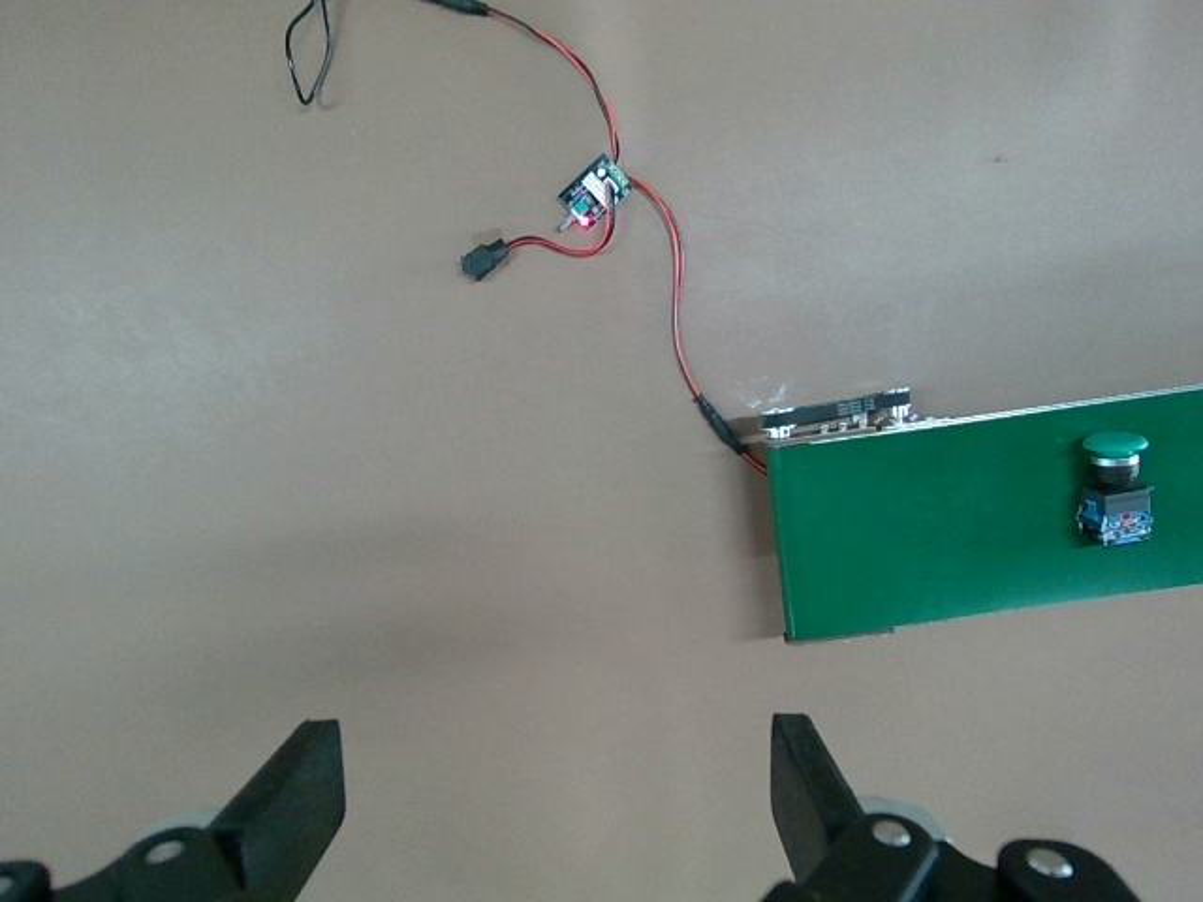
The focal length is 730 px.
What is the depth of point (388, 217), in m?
0.580
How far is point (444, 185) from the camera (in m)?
0.576
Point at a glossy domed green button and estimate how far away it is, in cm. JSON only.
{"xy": [1113, 446], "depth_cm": 51.9}
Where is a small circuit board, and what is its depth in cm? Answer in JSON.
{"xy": [604, 183], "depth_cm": 56.6}
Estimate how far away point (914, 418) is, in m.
0.570
